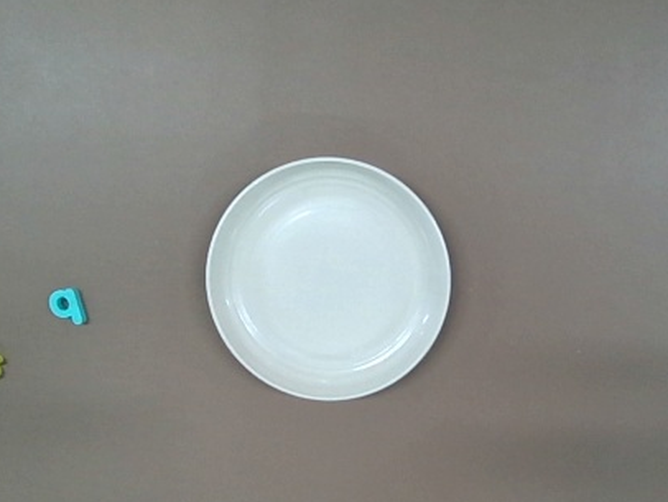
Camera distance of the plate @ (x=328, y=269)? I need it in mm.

Looks like 535 mm.

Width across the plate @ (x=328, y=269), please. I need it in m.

Somewhere near 0.200 m.

